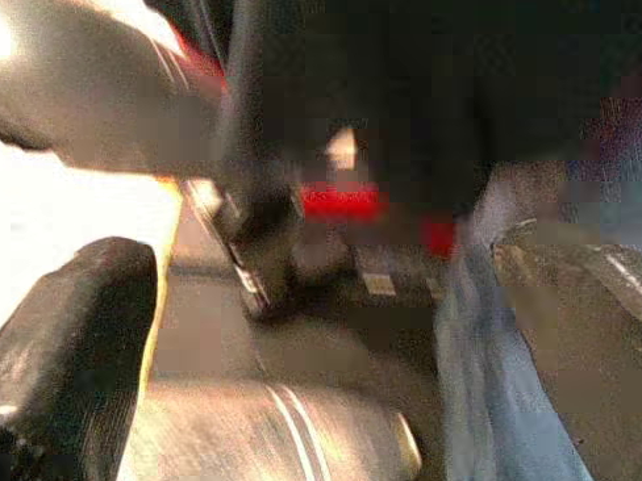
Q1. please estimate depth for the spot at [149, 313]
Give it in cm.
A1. 8.6cm

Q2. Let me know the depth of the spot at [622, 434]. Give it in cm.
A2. 7.0cm

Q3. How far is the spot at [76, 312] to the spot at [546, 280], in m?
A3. 0.071m

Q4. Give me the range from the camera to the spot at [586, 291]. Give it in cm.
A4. 7.6cm

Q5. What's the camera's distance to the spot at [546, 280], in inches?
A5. 3.4in

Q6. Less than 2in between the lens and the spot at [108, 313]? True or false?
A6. false

